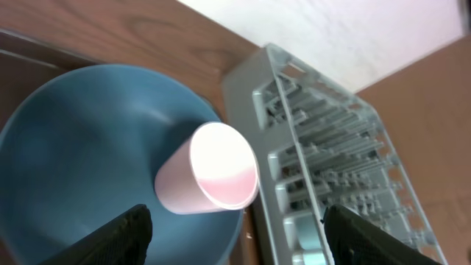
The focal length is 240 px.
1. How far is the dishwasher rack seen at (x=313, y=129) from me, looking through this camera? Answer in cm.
40.5cm
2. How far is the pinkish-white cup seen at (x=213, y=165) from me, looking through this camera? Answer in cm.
23.7cm
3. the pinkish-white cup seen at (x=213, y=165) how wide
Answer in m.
0.095m
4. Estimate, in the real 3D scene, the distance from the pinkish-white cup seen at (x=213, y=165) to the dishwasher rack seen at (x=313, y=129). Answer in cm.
23.0cm
